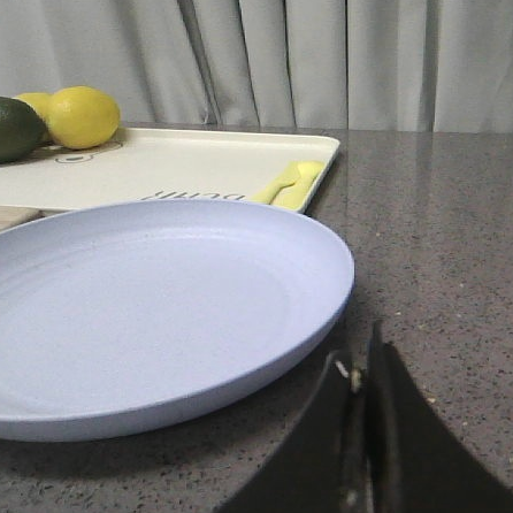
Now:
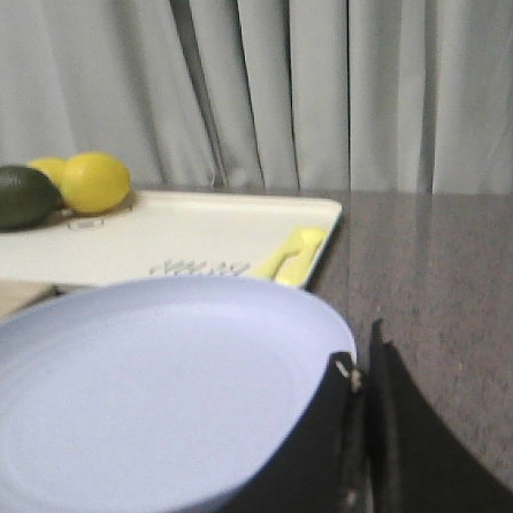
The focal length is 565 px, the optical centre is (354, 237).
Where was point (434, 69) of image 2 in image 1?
[436, 0]
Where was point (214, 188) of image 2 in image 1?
[207, 126]
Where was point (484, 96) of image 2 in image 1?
[488, 29]
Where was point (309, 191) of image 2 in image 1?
[307, 130]
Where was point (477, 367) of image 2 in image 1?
[480, 286]
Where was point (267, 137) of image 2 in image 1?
[262, 75]
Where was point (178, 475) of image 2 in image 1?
[168, 381]
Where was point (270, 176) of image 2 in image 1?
[266, 115]
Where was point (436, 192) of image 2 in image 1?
[437, 131]
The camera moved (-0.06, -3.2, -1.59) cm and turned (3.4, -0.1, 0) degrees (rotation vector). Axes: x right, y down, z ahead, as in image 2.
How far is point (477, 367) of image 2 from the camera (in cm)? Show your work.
Same point in image 1: (480, 286)
Lens distortion: small
Without the rotation = (480, 286) rotated by (-3.4, 0.1, 0) degrees = (482, 320)
Parallax in y = 320 - 367 = -47 px
Pixels from centre = 320 - 237 = 83 px
Depth = (focal length * move down - pixels from centre * move ahead) / parallax = (565 * (-3.2) - 83 * (-1.59)) / (-47) = (-1808 - (-131.97)) / (-47) = -1676.03 / (-47) = 35.7 cm
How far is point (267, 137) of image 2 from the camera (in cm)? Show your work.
Same point in image 1: (262, 75)
Lens distortion: small
Without the rotation = (262, 75) rotated by (-3.4, 0.1, 0) degrees = (264, 111)
Parallax in y = 111 - 137 = -26 px
Pixels from centre = 111 - 237 = -126 px
Depth = (focal length * move down - pixels from centre * move ahead) / parallax = (565 * (-3.2) - (-126) * (-1.59)) / (-26) = (-1808 - 200.34) / (-26) = -2008.34 / (-26) = 77.2 cm
